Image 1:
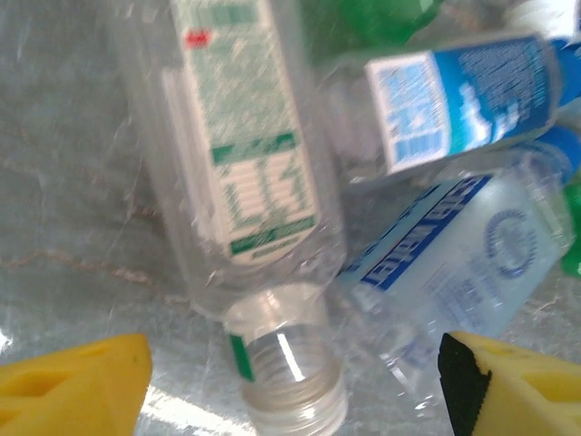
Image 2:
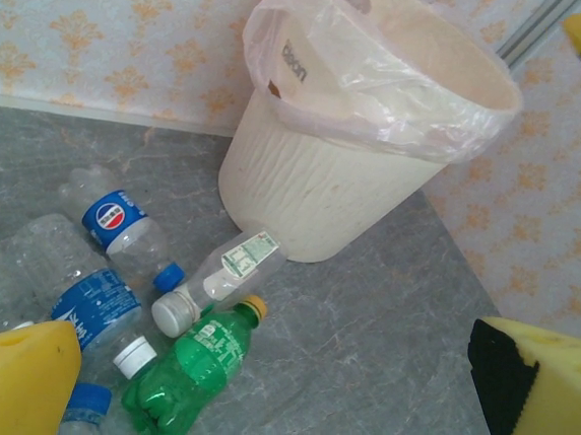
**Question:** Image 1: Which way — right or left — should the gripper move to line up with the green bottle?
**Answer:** right

